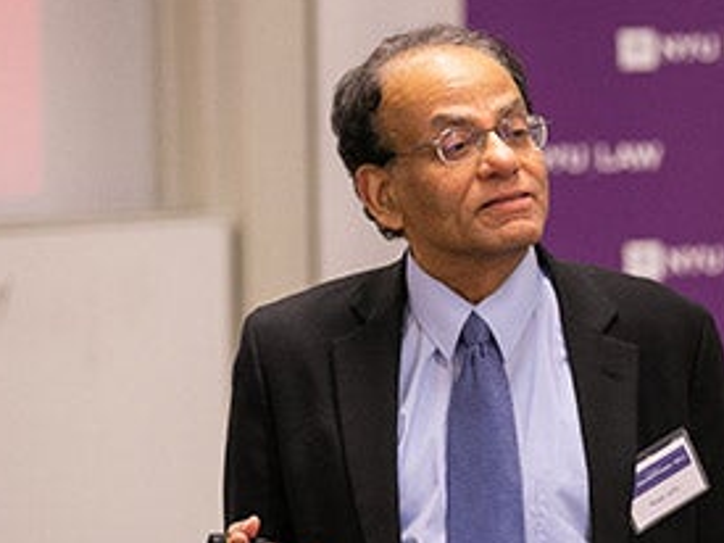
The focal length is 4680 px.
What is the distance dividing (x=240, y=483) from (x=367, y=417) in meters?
0.16

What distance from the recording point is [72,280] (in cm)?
823

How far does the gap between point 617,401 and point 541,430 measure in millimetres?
88

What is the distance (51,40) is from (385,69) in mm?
3530

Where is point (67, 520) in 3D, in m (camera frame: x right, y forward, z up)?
(-0.52, 8.28, -0.44)

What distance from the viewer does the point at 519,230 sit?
4.93 metres

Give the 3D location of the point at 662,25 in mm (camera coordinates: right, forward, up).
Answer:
(531, 8264, 436)

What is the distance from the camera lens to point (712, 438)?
512 cm

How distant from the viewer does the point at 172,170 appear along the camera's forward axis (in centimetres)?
861

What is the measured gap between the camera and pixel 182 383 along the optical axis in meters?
8.35

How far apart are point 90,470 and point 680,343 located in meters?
3.29

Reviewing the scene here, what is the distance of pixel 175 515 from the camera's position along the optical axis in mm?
8361

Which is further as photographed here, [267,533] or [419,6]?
[419,6]

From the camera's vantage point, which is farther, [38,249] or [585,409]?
[38,249]

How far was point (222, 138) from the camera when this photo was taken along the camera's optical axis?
854 centimetres

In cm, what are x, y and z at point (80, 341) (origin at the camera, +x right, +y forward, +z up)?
(-50, 824, -12)

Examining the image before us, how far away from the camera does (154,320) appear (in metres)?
8.30

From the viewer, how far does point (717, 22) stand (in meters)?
8.29

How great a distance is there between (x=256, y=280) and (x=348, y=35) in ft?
1.57

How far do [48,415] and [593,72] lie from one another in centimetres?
113

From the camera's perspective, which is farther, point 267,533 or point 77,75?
point 77,75
